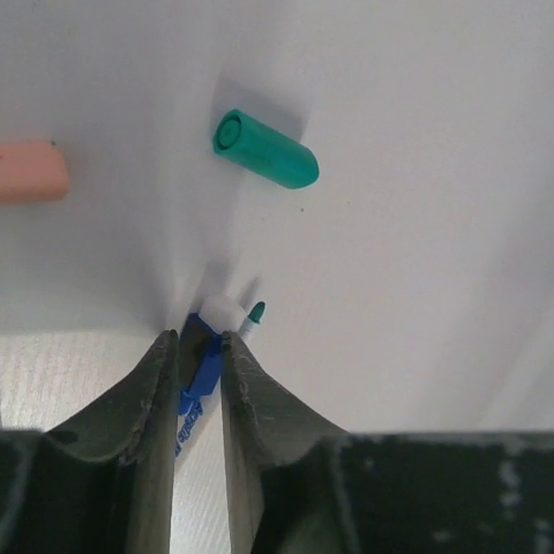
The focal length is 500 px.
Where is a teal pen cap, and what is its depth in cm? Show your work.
Pixel: (251, 143)
Endpoints: (257, 172), (277, 132)
Span in pixels = √((277 − 257)² + (172 − 132)²) = 45 px
Real span ≈ 1.1 cm
Distance = focal length × real span ÷ span in pixels = 500 × 1.1 ÷ 45 = 12.2 cm
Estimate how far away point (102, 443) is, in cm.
7.0
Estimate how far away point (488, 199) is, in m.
0.217
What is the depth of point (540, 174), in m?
0.232
